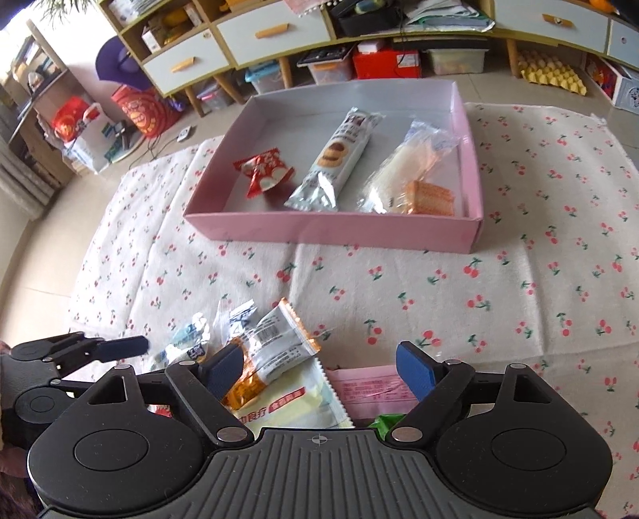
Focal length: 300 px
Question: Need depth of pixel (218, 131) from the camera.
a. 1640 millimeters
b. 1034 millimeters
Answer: b

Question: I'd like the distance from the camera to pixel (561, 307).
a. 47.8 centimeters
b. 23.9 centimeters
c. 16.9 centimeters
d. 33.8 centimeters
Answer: c

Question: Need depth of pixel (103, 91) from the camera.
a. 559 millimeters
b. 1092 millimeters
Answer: b

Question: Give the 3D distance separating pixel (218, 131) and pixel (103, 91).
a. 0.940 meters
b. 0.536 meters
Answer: a

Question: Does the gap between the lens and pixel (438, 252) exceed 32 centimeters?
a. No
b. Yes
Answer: a

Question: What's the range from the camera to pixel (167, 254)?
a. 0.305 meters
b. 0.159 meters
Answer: a

